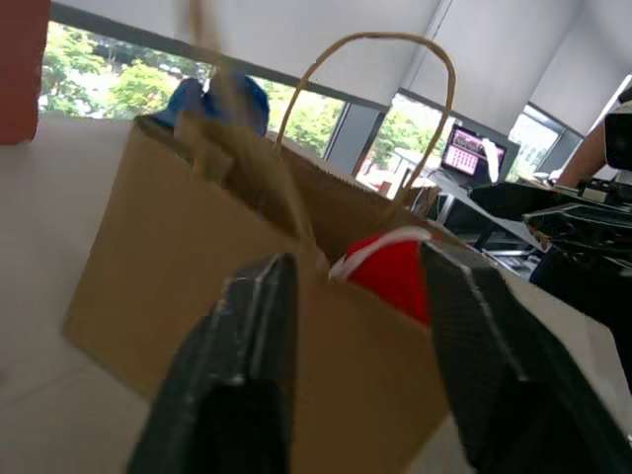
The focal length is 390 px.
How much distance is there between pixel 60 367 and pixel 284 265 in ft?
0.675

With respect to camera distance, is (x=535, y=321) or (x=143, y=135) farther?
(x=143, y=135)

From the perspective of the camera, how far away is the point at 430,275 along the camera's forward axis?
92 millimetres

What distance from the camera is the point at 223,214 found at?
0.639ft

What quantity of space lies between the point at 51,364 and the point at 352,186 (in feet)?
0.669

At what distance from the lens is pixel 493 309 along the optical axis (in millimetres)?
67

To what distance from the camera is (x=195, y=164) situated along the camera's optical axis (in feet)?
0.605

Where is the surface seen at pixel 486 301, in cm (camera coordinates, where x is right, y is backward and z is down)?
(3.0, -6.8, 1.1)

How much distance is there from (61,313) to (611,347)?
2.482 ft

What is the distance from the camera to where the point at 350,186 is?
0.241 meters

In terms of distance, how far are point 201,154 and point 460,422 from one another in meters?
0.149

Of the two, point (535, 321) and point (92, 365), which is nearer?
point (535, 321)

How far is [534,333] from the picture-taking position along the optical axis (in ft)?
0.209

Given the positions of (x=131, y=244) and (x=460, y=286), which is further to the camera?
(x=131, y=244)

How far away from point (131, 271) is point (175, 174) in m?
0.058

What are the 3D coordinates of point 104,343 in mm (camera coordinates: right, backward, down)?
(-122, -226, 60)

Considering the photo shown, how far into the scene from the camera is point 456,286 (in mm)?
77

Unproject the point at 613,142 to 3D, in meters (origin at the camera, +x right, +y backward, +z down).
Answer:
(0.222, -0.284, -0.073)

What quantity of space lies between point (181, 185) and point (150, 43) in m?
0.663

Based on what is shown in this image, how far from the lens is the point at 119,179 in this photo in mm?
194

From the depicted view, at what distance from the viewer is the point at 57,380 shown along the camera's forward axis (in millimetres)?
215
